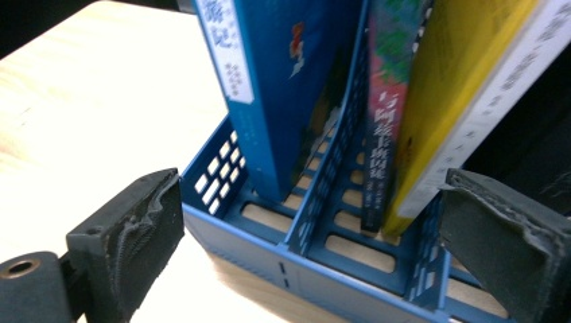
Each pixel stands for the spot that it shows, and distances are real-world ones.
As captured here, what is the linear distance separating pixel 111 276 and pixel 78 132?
371mm

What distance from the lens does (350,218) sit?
263mm

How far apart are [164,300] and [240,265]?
0.07 meters

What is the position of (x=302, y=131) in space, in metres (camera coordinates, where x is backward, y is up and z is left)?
(-0.247, 0.026, -0.016)

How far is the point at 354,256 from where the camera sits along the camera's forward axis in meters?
0.24

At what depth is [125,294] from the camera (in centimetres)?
6.3

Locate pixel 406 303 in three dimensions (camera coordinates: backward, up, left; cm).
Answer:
(-13.8, -6.7, -5.8)

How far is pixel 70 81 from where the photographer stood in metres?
0.42

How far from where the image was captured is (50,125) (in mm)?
365

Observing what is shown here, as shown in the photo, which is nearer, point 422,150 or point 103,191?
point 422,150

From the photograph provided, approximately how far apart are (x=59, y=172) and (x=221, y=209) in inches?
7.97

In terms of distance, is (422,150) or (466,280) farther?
(466,280)

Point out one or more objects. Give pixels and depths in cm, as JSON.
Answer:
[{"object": "yellow book", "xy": [465, 86], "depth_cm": 12.3}]

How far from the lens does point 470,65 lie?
121 mm

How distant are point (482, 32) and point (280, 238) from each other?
0.656 feet

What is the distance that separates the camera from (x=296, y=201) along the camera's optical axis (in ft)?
0.91

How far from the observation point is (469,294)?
220 millimetres

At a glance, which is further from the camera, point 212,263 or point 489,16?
point 212,263
